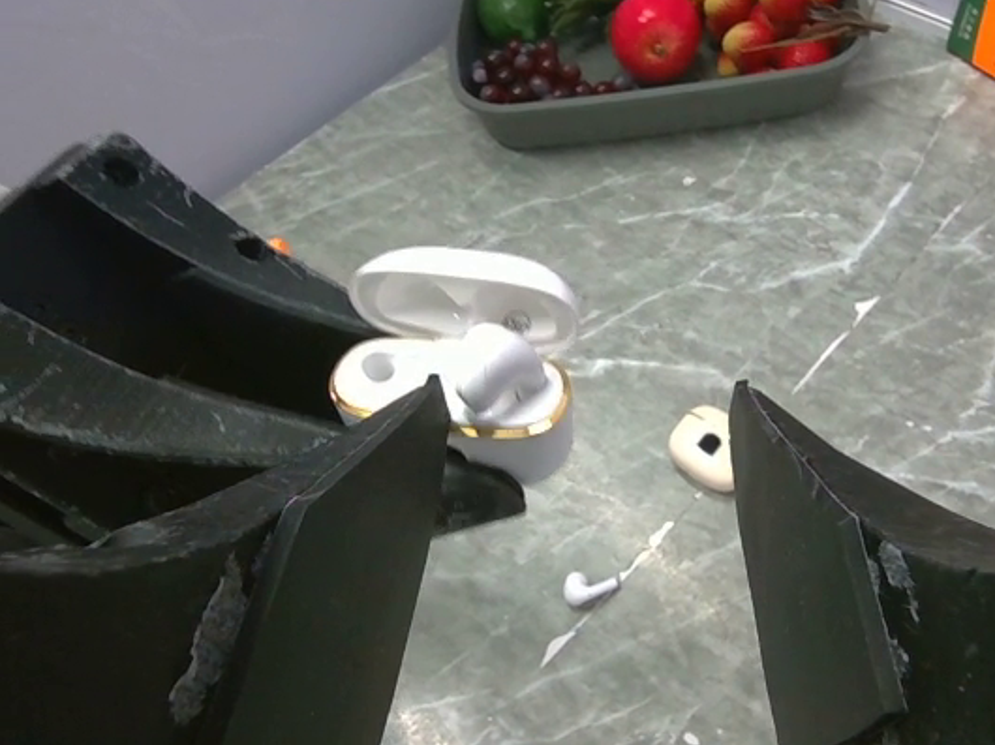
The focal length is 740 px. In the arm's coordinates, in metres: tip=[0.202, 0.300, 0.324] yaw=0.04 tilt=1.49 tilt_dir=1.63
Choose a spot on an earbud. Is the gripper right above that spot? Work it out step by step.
Earbud: pixel (511, 364)
Where the gripper would land: (695, 675)
Error right in the picture ≈ -0.015 m
Error up in the picture ≈ 0.008 m
Picture right, in the arm's axes = (cos(yaw), sin(yaw)) = (cos(0.04), sin(0.04)) = (0.999, 0.040)
Picture up, in the arm's axes = (-sin(yaw), cos(yaw)) = (-0.040, 0.999)
Move = error right × picture right + error up × picture up = -0.015 × (0.999, 0.040) + 0.008 × (-0.040, 0.999) = (-0.015, 0.007) m
Target = tip + move = (0.202, 0.300) + (-0.015, 0.007) = (0.187, 0.307) m
Distance to move = √((-0.015)² + 0.007²) = 0.017 m
Lined up (within 0.02 m)? 0.017 < 0.02, so yes
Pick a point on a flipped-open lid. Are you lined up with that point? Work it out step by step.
Flipped-open lid: pixel (428, 293)
Where the gripper would land: (695, 675)
Error right in the picture ≈ -0.035 m
Error up in the picture ≈ 0.027 m
Picture right, in the arm's axes = (cos(yaw), sin(yaw)) = (cos(0.04), sin(0.04)) = (0.999, 0.040)
Picture up, in the arm's axes = (-sin(yaw), cos(yaw)) = (-0.040, 0.999)
Move = error right × picture right + error up × picture up = -0.035 × (0.999, 0.040) + 0.027 × (-0.040, 0.999) = (-0.036, 0.026) m
Target = tip + move = (0.202, 0.300) + (-0.036, 0.026) = (0.166, 0.326) m
Distance to move = √((-0.036)² + 0.026²) = 0.044 m
Lined up (within 0.02 m)? 0.044 ≥ 0.02, so no
